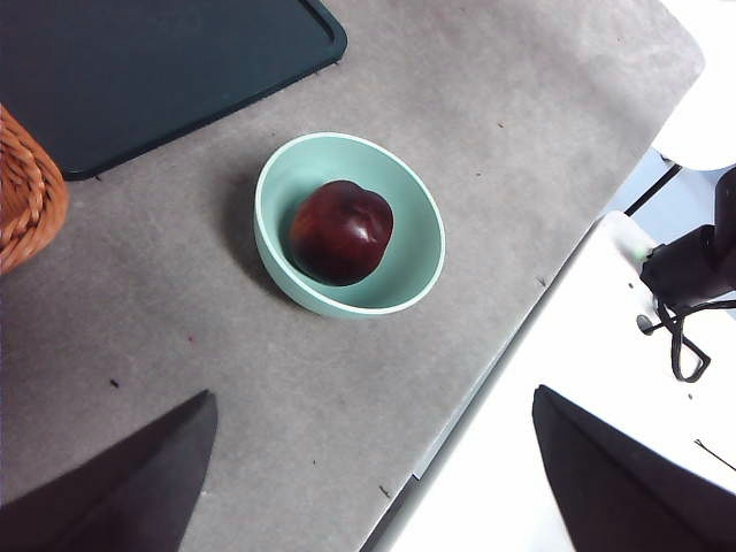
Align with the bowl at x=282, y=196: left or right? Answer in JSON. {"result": "left"}
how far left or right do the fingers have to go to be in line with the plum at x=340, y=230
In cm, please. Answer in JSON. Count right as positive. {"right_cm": -2.2}
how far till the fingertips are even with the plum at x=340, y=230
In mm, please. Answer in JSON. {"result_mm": 186}
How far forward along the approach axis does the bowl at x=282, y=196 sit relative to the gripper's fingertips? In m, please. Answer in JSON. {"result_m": 0.226}
